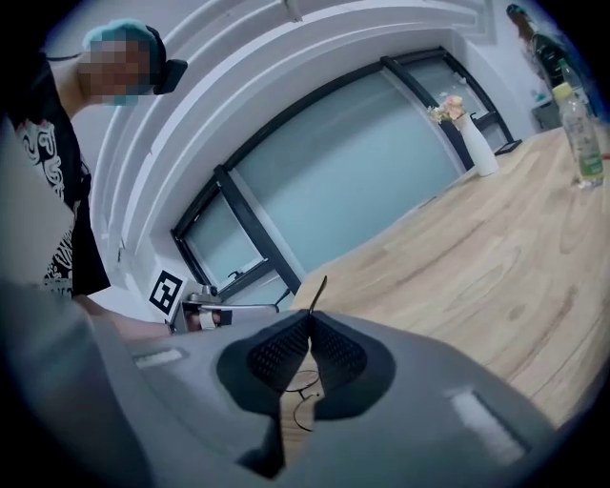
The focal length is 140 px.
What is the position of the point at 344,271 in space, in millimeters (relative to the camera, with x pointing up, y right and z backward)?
(-115, 139, -509)

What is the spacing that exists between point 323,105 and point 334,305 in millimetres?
1381

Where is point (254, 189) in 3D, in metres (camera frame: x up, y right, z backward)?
(0.423, -0.431, -1.140)

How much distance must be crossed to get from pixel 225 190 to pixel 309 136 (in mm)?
802

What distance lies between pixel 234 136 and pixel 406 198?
4.510 ft

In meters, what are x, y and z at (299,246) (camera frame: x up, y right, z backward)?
(-0.055, -0.053, -1.148)

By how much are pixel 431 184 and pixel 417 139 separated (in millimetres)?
369

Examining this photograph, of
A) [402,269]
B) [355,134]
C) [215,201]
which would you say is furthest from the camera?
[215,201]

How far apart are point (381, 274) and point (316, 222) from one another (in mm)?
790

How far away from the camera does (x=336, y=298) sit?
37.4cm

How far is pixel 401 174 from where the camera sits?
0.91 meters

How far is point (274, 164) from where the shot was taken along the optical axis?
42.37 inches

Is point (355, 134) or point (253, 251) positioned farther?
point (253, 251)

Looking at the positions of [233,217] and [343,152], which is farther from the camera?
[233,217]

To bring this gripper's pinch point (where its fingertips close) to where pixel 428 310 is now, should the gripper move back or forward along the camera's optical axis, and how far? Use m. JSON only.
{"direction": "forward", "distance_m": 0.062}

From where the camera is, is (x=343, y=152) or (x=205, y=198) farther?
(x=205, y=198)

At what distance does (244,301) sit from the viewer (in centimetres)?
134.7

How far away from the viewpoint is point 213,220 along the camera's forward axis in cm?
126.0

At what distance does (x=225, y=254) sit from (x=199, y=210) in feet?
1.67

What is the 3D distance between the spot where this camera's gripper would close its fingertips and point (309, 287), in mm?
498

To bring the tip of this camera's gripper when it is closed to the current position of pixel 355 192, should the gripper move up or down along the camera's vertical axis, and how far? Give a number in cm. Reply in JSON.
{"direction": "up", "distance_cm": 40.0}

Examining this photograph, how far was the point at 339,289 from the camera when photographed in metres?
0.41

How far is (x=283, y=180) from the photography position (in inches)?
42.70

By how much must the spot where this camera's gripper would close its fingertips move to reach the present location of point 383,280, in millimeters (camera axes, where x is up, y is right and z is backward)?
(-45, 191, -207)

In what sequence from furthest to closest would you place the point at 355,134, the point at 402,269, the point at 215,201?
the point at 215,201, the point at 355,134, the point at 402,269

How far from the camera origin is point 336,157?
980 mm

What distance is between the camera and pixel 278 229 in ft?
3.80
